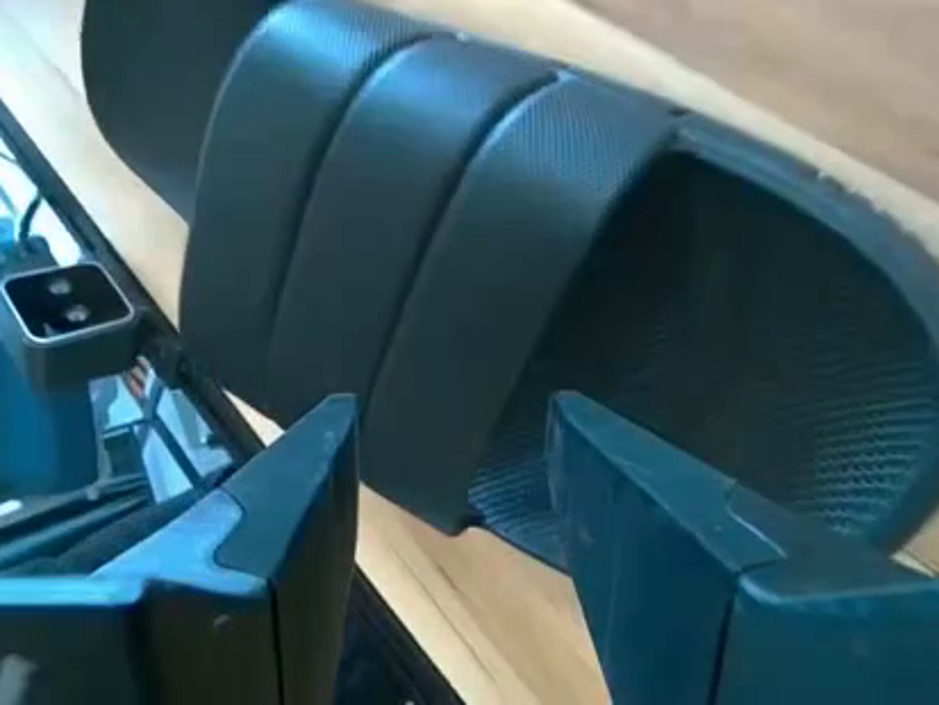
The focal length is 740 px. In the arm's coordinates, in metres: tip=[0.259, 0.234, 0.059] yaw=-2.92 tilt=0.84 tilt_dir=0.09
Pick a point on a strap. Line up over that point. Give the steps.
Strap: at (424, 251)
Spot straight below the gripper: (644, 345)
Error right in the picture: about -0.029 m
Error up in the picture: about 0.019 m
Picture right, in the arm's axes = (cos(yaw), sin(yaw)) = (cos(-2.92), sin(-2.92)) = (-0.976, -0.220)
Picture up, in the arm's axes = (-sin(yaw), cos(yaw)) = (0.220, -0.976)
Move = error right * picture right + error up * picture up = -0.029 * (-0.976, -0.220) + 0.019 * (0.220, -0.976) = (0.032, -0.012) m
New position = tip + move = (0.259, 0.234) + (0.032, -0.012) = (0.291, 0.222) m
Distance to move = sqrt(0.032^2 + (-0.012)^2) = 0.034 m
Lined up before moving (within 0.02 m)? 0.034 >= 0.02, so no
